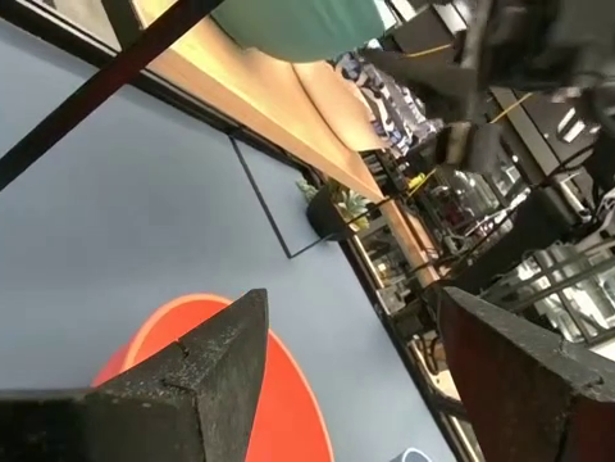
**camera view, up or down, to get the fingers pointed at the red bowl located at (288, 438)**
Shift down, then it points at the red bowl.

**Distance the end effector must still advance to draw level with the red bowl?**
0.102 metres more.

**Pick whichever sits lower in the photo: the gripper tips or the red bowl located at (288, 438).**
In the photo, the red bowl located at (288, 438) appears lower than the gripper tips.

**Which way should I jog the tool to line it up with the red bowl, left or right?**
Confirmed: left.

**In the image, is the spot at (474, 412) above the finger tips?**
No.

